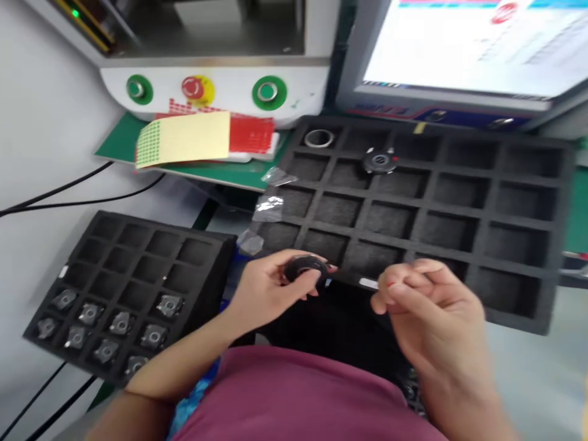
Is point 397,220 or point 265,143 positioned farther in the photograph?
point 265,143

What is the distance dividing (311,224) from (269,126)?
22.8 cm

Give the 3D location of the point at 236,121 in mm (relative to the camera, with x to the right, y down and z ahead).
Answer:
(-98, -221, 324)

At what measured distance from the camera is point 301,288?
182 mm

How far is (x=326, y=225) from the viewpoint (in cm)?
26.9

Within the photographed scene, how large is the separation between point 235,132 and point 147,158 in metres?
0.182

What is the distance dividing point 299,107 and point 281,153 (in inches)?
3.83

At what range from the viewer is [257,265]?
7.77 inches

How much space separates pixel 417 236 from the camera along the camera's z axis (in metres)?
0.265

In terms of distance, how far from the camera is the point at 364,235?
0.268 meters

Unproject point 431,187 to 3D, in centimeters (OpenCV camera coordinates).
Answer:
(17.7, -5.6, 27.9)

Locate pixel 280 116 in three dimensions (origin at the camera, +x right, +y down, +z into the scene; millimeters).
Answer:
(-24, -225, 320)

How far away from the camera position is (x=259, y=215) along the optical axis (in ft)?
0.889

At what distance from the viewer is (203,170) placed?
0.358 metres

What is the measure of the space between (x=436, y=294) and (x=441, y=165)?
0.217 meters

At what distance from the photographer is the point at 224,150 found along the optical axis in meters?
0.320

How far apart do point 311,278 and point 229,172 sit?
296mm

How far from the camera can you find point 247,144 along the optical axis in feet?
1.044

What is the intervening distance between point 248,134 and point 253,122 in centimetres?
2.7
